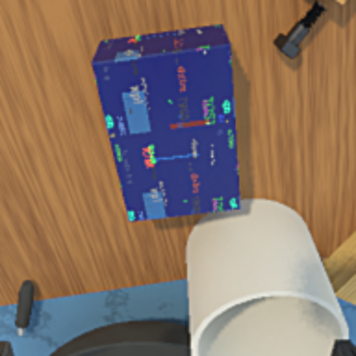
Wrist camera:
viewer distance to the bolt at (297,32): 217 mm.
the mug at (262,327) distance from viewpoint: 290 mm.
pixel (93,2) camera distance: 218 mm.
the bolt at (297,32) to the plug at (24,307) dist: 239 mm.
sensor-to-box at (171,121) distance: 212 mm.
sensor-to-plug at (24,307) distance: 308 mm.
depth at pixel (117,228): 287 mm.
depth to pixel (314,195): 277 mm.
